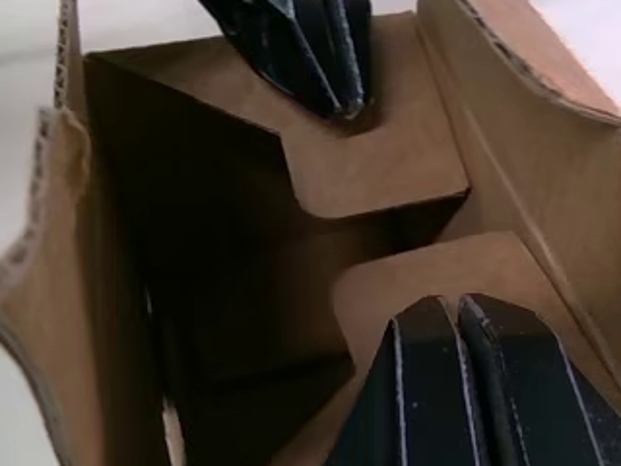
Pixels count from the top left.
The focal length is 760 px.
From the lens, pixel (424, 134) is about 5.4 inches away.
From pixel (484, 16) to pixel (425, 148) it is 1.3 inches.
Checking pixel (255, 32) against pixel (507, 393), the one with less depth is pixel (507, 393).
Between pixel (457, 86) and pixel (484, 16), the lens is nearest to pixel (484, 16).
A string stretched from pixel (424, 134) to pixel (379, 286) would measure 1.3 inches.
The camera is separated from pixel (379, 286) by 4.6 inches.
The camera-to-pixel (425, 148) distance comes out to 5.3 inches.
